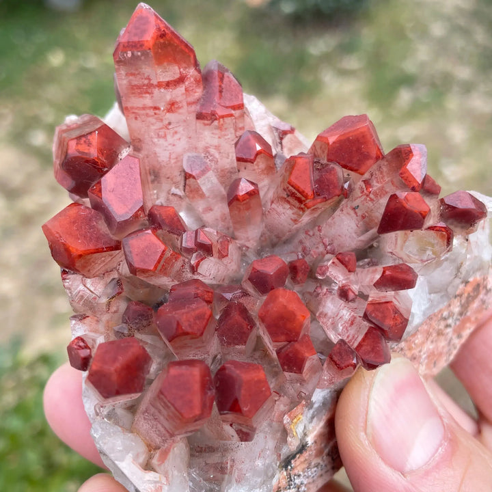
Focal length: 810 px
What's the distance from my viewpoint to the small red crystal located at 175,402? Give it in centimeters. Tell me briefly.
Answer: About 11.9 cm.
Does the surface at 286,408 fall at a range of less than 8 cm from the camera? (Y/N)
Answer: N
What's the range from the camera to the dark red crystal located at 349,144? Give it in centimeters. Tell me briefly.
Answer: 13.7 cm from the camera.
